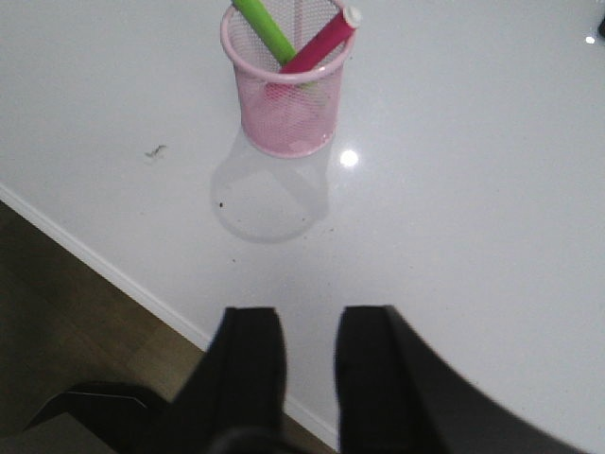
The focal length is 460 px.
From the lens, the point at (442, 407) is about 78mm away.
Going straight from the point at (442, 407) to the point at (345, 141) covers 329mm.
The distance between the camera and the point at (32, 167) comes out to 377mm.
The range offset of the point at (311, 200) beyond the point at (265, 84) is 62mm.
